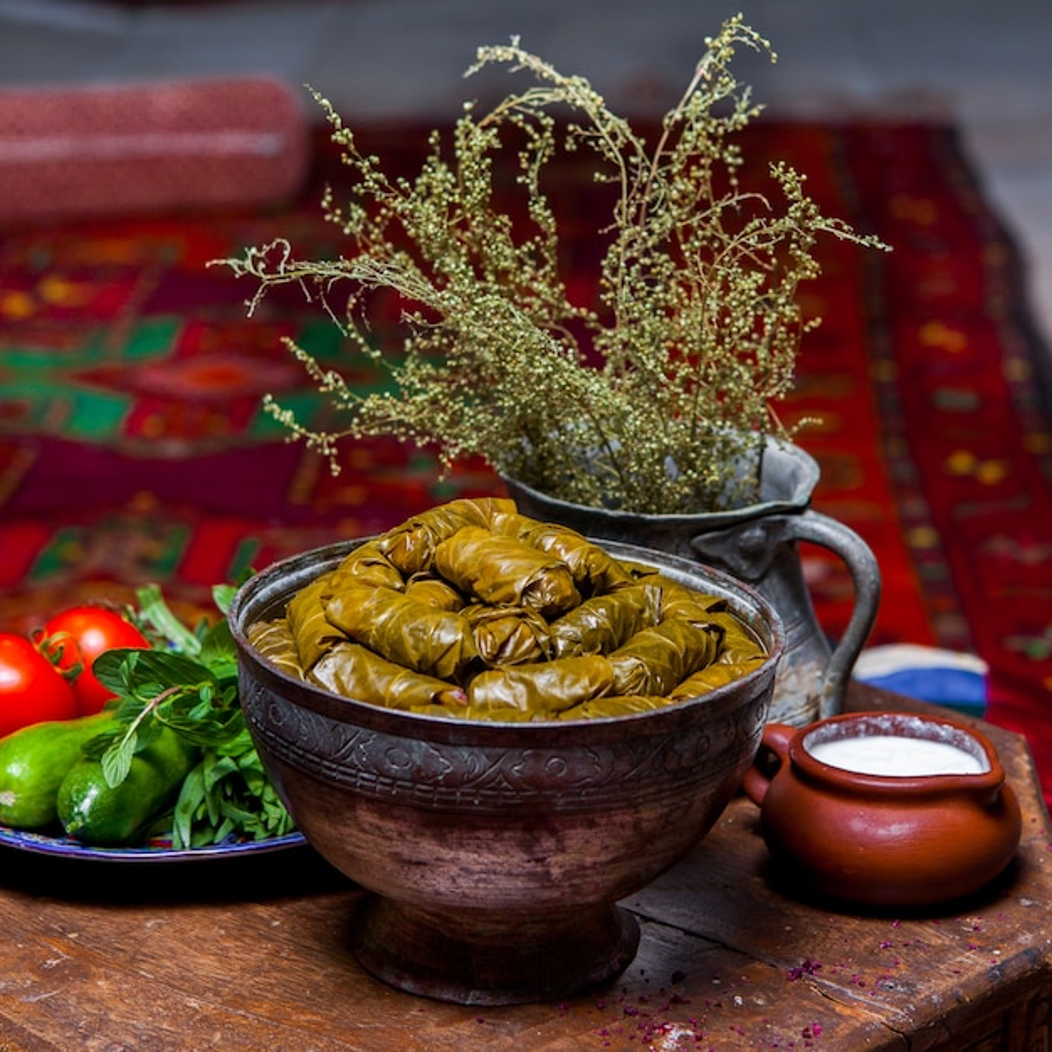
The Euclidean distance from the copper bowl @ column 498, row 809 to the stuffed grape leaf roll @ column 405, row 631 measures eight centimetres.
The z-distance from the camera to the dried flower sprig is one hundred twenty-one centimetres.
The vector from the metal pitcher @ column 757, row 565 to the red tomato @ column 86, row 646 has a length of thirty-three centimetres.
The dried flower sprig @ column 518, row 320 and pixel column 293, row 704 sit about twenty-five centimetres from each other.
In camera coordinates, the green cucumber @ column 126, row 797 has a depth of one hundred seventeen centimetres.
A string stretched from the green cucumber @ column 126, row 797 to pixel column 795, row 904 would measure thirty centimetres.
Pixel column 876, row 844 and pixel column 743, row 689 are thirteen centimetres apart.
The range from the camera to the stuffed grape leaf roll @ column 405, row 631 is one hundred five centimetres.
